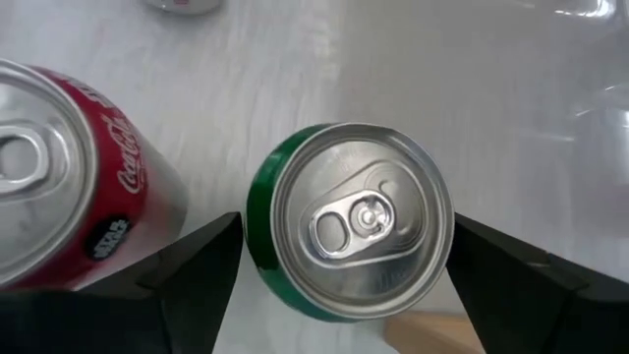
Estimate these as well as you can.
Which of the green can seen at (350, 221) and the red can seen at (59, 177) is closer to the fingertips of the robot arm?
the green can
